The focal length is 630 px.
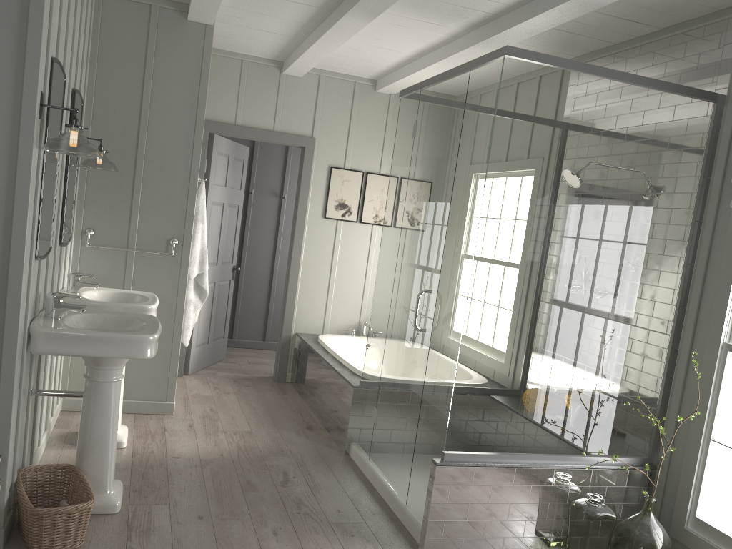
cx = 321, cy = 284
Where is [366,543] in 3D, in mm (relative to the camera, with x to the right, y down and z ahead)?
(212, 1240, 3022)

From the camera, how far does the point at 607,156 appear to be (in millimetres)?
2991

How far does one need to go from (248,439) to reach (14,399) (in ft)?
6.20

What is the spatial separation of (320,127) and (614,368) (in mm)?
3310

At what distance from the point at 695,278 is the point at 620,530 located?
129 centimetres

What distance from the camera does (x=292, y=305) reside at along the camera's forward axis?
5647 millimetres

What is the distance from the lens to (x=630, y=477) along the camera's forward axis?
3.23m

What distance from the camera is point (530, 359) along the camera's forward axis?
303 centimetres

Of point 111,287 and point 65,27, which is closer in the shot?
point 65,27

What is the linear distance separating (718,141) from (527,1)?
1195 mm

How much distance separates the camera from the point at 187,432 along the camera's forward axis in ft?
13.7

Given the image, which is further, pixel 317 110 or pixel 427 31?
pixel 317 110

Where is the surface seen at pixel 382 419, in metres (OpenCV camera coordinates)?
(0.36, 0.80, 3.72)

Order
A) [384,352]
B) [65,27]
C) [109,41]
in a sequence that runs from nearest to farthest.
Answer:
[65,27] → [384,352] → [109,41]

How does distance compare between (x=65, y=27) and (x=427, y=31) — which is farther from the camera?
(x=427, y=31)

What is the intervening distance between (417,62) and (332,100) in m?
1.01

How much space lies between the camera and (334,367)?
179 inches

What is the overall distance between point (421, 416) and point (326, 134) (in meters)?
3.09

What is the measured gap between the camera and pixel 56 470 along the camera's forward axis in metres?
2.95

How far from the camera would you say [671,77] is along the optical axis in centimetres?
341

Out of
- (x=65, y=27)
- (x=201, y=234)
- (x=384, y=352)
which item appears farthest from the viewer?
(x=201, y=234)

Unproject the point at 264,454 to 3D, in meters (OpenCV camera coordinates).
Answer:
(-0.36, 1.07, 3.97)

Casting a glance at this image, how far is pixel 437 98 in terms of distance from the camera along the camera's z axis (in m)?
3.41
